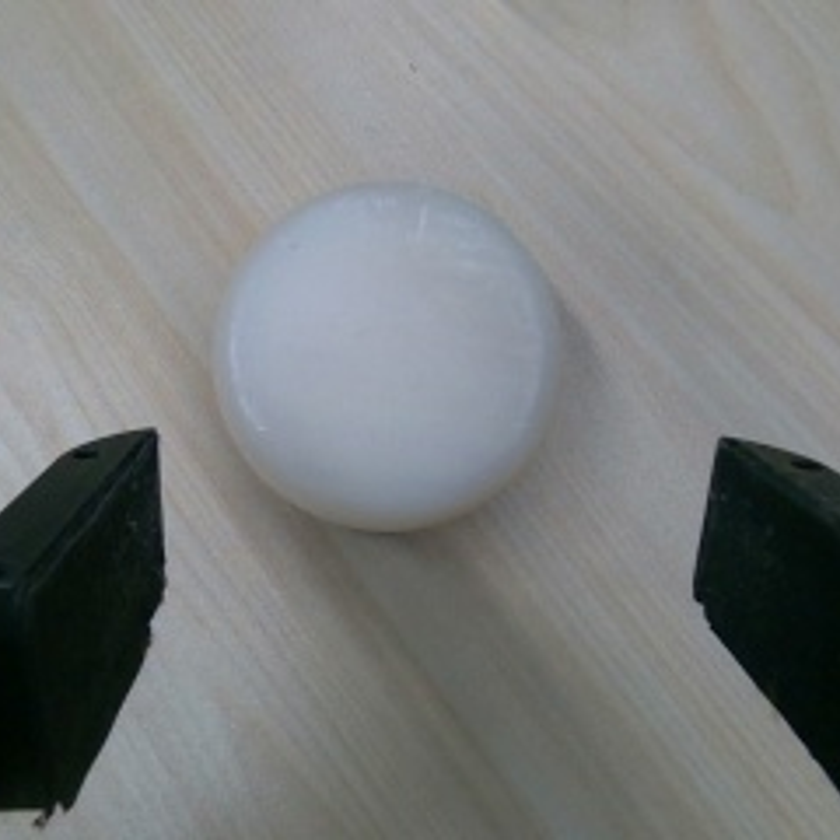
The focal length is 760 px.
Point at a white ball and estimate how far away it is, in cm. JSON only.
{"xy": [386, 369], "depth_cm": 13.4}
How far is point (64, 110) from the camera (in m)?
0.180
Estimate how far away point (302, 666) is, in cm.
16.1
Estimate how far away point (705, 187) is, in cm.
17.5
